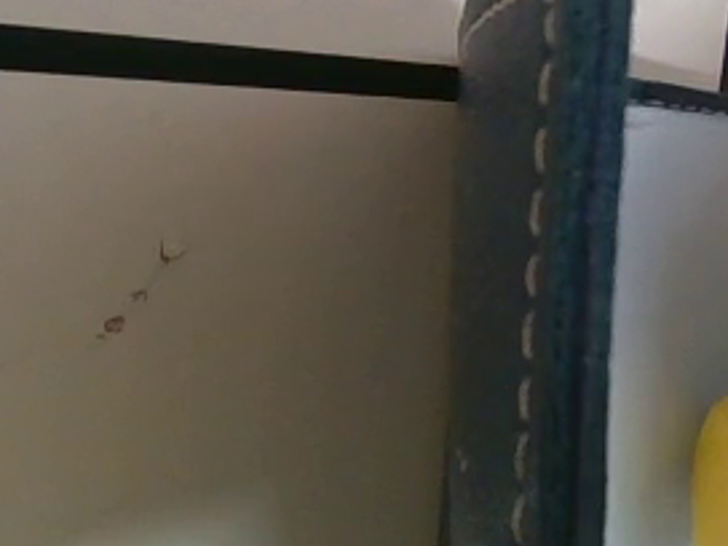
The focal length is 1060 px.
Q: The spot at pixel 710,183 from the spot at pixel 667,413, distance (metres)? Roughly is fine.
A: About 0.03 metres
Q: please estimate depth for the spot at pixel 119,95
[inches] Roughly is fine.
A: About 4 inches
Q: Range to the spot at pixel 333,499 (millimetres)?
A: About 124 millimetres
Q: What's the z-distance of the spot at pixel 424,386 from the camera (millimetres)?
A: About 127 millimetres
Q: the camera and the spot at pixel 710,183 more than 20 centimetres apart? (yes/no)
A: No
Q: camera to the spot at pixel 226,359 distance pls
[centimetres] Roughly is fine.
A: About 11 centimetres
